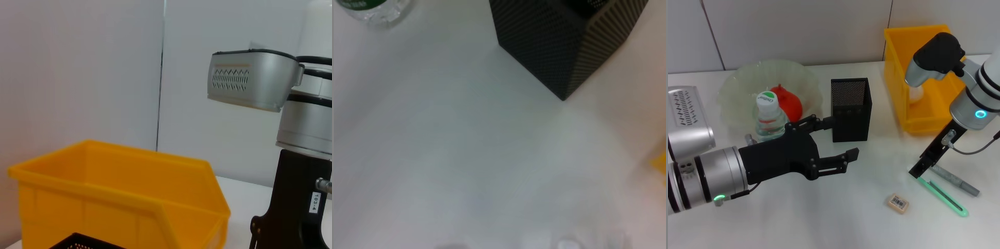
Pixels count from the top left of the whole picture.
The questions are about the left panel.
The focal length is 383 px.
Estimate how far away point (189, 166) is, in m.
0.48
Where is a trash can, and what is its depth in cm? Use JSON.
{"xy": [126, 199], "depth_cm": 36.9}
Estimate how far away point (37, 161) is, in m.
0.45
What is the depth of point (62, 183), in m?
0.39
